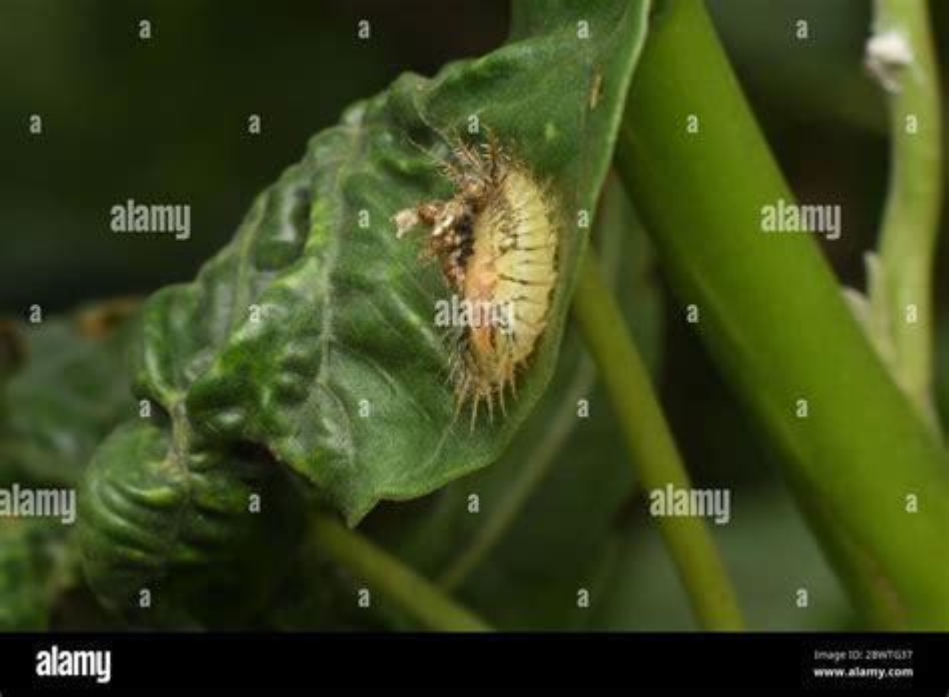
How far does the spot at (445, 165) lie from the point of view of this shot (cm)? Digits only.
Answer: 12.1
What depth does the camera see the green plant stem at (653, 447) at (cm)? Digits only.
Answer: 12.8
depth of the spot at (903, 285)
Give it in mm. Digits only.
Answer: 127
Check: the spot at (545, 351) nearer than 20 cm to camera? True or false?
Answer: True
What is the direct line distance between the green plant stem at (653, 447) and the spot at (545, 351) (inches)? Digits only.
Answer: 0.6
